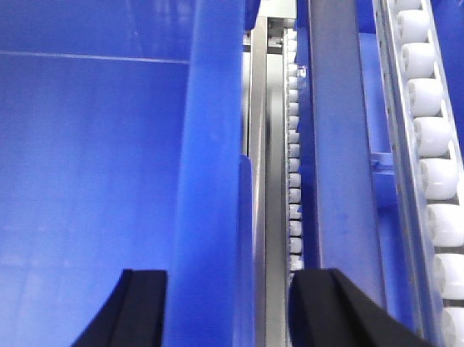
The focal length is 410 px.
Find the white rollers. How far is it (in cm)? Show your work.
Location: (428, 142)
Edge pixels: (431, 118), (435, 157)
Apparent size = sqrt((435 - 431)^2 + (157 - 118)^2) = 39 px
Physical size: about 2.9 cm
Distance from the camera = focal length * physical size / apparent size = 410 * 2.9 / 39 = 30.5 cm
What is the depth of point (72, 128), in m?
0.285
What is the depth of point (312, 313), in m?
0.094
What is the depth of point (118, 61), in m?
0.301
